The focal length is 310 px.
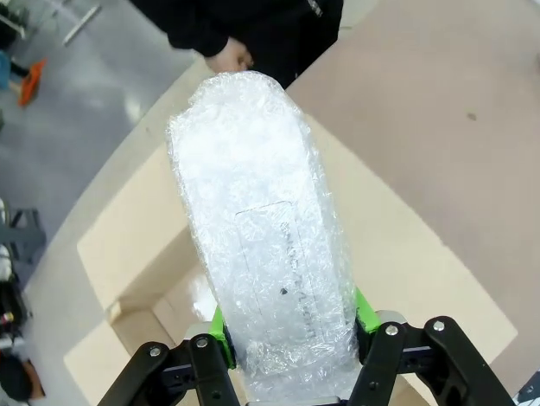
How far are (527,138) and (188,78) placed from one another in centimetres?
165.3

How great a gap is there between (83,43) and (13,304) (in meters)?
2.113

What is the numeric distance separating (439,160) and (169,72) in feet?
5.580

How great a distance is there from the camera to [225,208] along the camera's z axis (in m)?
0.109

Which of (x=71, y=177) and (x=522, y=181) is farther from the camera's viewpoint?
(x=71, y=177)

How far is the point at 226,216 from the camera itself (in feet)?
0.358

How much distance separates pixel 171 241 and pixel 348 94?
1.057ft

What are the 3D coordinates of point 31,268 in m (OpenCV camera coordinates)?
(-1.731, 0.469, 1.765)

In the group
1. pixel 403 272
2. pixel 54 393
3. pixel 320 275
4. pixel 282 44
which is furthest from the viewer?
pixel 54 393

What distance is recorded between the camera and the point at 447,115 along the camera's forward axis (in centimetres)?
39.3

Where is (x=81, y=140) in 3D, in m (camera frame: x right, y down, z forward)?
(-1.259, -0.420, 1.803)

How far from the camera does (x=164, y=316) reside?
454mm

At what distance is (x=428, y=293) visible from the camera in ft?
0.880

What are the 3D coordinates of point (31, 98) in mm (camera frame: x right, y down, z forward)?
(-2145, -951, 2117)

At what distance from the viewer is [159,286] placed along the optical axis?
42.6cm

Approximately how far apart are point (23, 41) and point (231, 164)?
412.1 cm

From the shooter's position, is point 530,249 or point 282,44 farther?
point 282,44

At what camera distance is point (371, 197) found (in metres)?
0.298

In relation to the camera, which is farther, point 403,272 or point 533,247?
point 533,247

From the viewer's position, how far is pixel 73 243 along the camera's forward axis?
1666mm

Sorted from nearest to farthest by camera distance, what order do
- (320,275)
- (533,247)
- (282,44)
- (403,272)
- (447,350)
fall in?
(447,350), (320,275), (403,272), (533,247), (282,44)

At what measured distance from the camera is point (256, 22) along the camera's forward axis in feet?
1.731

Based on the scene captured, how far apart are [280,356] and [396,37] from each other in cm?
50.0
